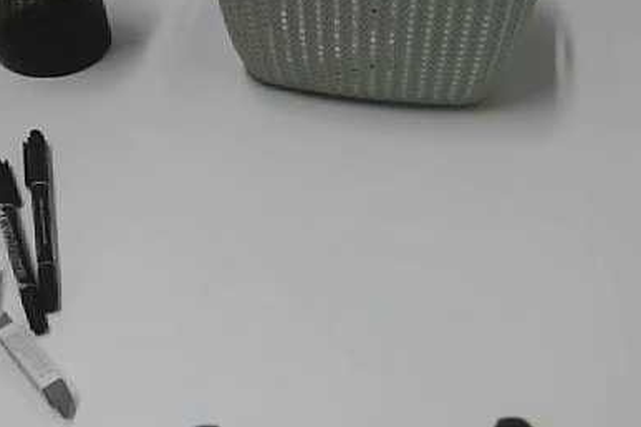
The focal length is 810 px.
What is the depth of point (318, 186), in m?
0.474
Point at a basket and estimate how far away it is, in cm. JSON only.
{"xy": [376, 19], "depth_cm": 46.5}
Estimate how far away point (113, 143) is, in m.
0.490
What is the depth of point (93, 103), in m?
0.511
